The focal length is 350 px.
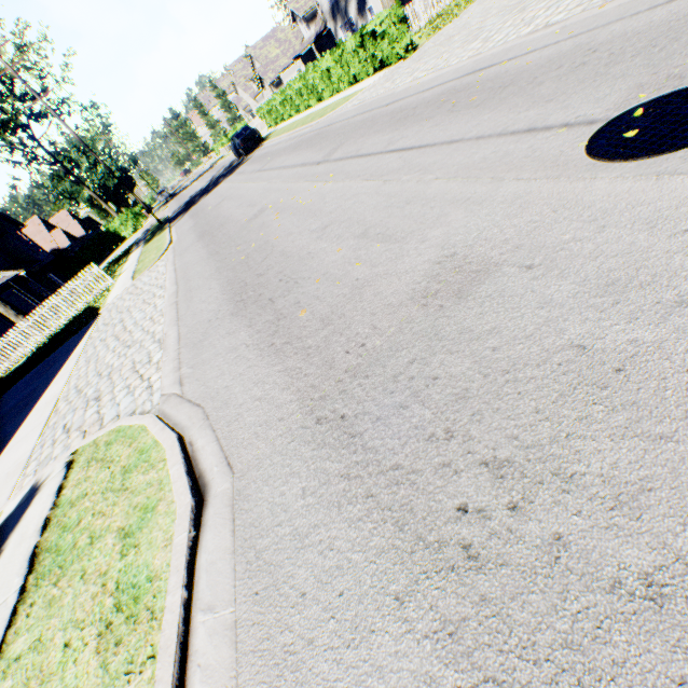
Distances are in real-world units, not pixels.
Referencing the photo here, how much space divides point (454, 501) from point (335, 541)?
75cm

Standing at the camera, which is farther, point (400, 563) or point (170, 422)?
point (170, 422)

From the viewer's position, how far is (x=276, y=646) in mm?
1841

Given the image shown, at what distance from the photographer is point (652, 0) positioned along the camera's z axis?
480 cm

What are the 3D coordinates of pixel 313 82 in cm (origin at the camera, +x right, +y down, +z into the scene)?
(-196, -1661, 2190)

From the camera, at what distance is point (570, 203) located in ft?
9.65

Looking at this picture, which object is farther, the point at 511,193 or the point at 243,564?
the point at 511,193

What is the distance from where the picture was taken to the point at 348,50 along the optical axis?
16.4 meters

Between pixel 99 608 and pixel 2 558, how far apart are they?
260 centimetres

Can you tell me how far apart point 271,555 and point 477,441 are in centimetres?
149

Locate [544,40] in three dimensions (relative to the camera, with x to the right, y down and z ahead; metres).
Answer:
(3.60, -5.47, 6.21)

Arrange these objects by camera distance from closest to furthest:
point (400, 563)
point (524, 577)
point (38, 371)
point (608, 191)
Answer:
point (524, 577) → point (400, 563) → point (608, 191) → point (38, 371)

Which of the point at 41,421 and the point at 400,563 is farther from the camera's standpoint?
the point at 41,421

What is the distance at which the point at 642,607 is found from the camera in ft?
4.13

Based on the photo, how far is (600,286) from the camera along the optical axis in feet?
7.38

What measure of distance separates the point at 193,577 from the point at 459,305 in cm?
284

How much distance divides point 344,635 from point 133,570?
1954 mm

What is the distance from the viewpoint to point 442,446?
6.85ft

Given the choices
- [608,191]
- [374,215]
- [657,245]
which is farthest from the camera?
[374,215]

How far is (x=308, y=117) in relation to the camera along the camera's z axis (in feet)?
64.8

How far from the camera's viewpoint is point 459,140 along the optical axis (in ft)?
17.1

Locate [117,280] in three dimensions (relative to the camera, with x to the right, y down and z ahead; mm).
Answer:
(-11138, -3100, 16917)

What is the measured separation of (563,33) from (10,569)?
10895 millimetres
